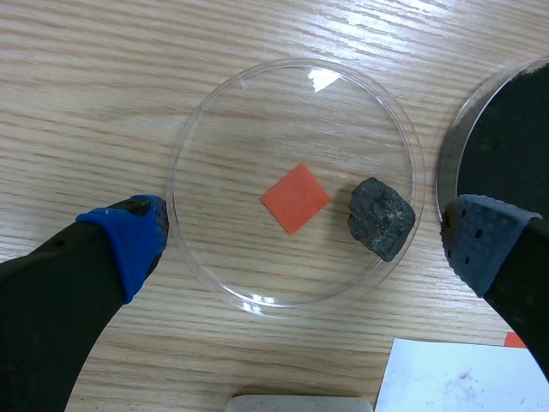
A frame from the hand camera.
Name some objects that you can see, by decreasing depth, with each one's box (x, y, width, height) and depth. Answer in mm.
orange paper square: [504, 332, 23, 16]; 163 mm
white paper: [376, 339, 173, 73]; 160 mm
dish of black powder: [457, 64, 92, 153]; 136 mm
clear petri dish: [436, 56, 113, 159]; 132 mm
orange paper square: [261, 165, 69, 70]; 130 mm
black rock: [347, 178, 68, 84]; 124 mm
clear petri dish: [166, 59, 259, 259]; 122 mm

